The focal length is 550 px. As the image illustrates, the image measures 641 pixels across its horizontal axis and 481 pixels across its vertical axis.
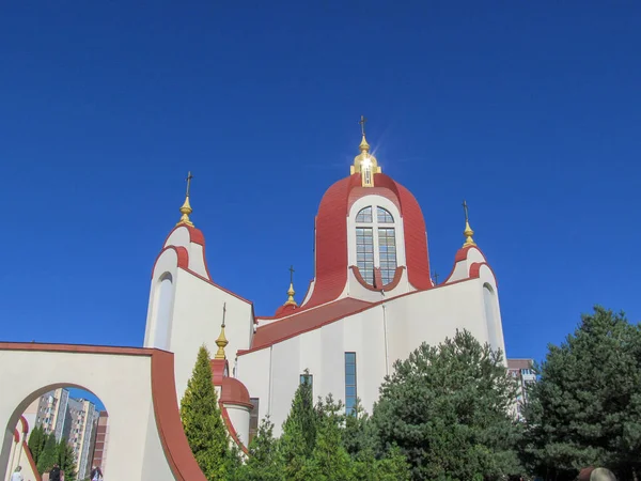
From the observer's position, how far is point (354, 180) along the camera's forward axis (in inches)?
964

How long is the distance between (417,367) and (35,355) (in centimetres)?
901

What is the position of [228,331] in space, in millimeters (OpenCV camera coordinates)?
(-2879, 2846, 17203)

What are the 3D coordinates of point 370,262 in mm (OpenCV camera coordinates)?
(1994, 879, 22156)

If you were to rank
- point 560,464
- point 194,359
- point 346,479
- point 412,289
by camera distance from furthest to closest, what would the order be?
point 412,289
point 194,359
point 560,464
point 346,479

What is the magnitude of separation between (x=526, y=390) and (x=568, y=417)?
1578mm

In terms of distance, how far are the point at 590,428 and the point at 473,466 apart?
258cm

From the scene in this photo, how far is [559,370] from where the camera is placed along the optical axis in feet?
40.2

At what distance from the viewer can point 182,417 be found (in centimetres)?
1070

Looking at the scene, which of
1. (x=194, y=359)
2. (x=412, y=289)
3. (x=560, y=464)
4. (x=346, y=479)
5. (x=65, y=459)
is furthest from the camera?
(x=65, y=459)

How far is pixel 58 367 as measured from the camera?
8.20 metres

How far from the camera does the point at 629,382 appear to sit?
10922 millimetres

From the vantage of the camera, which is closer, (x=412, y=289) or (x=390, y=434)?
(x=390, y=434)

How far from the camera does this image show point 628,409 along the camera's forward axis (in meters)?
10.7

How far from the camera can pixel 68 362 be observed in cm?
824

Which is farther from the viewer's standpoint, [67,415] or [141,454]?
[67,415]

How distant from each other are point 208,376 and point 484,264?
1171 centimetres

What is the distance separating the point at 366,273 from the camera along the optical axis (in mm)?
21906

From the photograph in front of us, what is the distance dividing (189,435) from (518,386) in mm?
8116

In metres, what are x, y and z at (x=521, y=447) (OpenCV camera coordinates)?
(4.53, 4.65, 12.41)

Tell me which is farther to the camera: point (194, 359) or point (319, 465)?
point (194, 359)

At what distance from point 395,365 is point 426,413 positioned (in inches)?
124

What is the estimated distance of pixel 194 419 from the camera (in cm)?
1061
